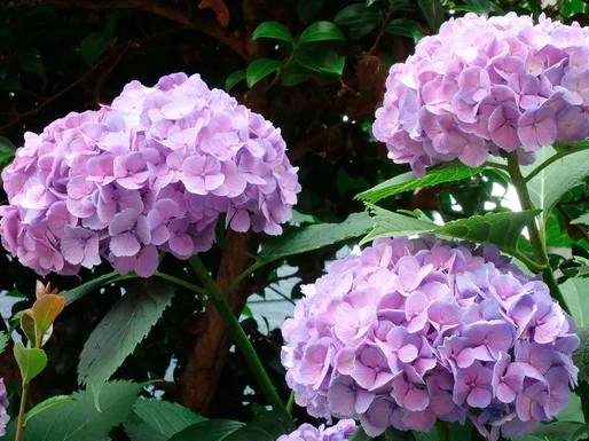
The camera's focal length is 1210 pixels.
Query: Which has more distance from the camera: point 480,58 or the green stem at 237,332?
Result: green stem at 237,332
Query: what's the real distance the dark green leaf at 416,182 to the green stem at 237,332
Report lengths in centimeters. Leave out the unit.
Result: 17.7
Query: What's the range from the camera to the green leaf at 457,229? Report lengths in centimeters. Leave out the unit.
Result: 66.5
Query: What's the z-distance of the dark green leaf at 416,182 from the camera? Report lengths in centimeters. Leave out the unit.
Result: 73.5
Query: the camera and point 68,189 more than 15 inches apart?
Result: yes
